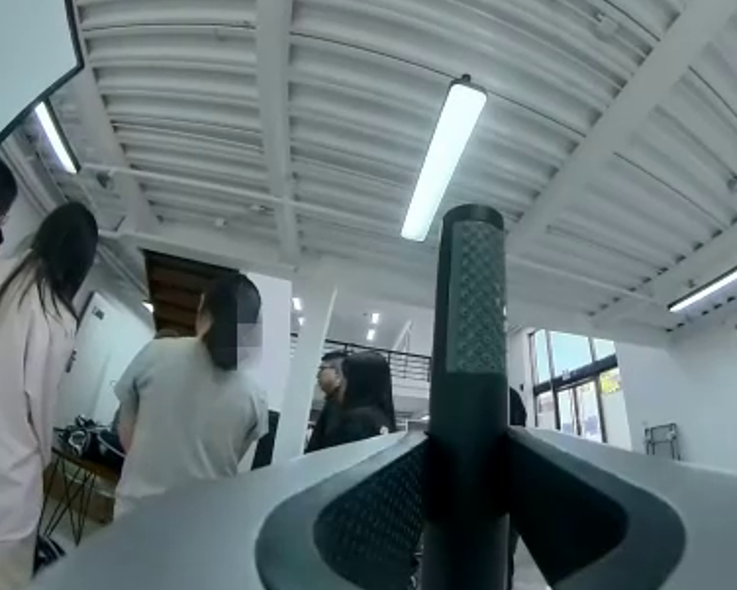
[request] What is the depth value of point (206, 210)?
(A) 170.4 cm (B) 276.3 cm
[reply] (B)
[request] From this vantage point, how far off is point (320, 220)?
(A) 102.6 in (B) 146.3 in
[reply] (A)
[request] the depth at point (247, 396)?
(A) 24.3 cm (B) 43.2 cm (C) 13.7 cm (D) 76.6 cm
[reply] (D)
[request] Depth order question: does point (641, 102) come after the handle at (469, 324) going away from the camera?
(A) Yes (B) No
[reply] (A)
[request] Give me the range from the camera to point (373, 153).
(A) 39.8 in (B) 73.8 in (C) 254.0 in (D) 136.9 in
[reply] (B)
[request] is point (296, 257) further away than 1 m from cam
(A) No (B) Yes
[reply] (B)
